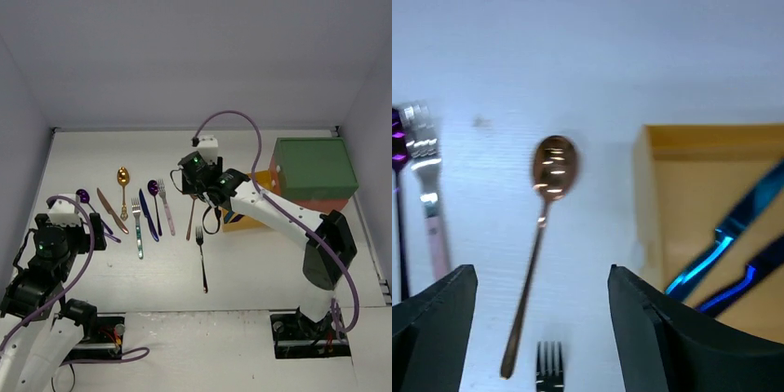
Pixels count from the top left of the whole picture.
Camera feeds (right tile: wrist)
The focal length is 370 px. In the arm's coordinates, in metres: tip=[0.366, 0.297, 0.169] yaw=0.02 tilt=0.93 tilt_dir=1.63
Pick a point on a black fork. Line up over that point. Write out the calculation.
Black fork: at (549, 368)
Going straight down, the gripper lands at: (553, 259)
Error right in the picture ≈ -0.004 m
Error up in the picture ≈ -0.090 m
Picture right, in the arm's axes = (cos(yaw), sin(yaw)) = (cos(0.02), sin(0.02)) = (1.000, 0.020)
Picture up, in the arm's axes = (-sin(yaw), cos(yaw)) = (-0.020, 1.000)
Move = error right * picture right + error up * picture up = -0.004 * (1.000, 0.020) + (-0.090) * (-0.020, 1.000) = (-0.002, -0.090) m
Goal = tip + move = (0.366, 0.297) + (-0.002, -0.090) = (0.364, 0.207) m
Length of the move = sqrt((-0.002)^2 + (-0.090)^2) = 0.090 m
Already lined up (within 0.02 m)? 0.090 >= 0.02, so no
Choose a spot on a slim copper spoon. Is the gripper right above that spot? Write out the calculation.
Slim copper spoon: at (544, 214)
Going straight down, the gripper lands at: (553, 259)
Error right in the picture ≈ -0.008 m
Error up in the picture ≈ 0.039 m
Picture right, in the arm's axes = (cos(yaw), sin(yaw)) = (cos(0.02), sin(0.02)) = (1.000, 0.020)
Picture up, in the arm's axes = (-sin(yaw), cos(yaw)) = (-0.020, 1.000)
Move = error right * picture right + error up * picture up = -0.008 * (1.000, 0.020) + 0.039 * (-0.020, 1.000) = (-0.009, 0.039) m
Goal = tip + move = (0.366, 0.297) + (-0.009, 0.039) = (0.357, 0.336) m
Length of the move = sqrt((-0.009)^2 + 0.039^2) = 0.040 m
Lined up (within 0.02 m)? 0.040 >= 0.02, so no
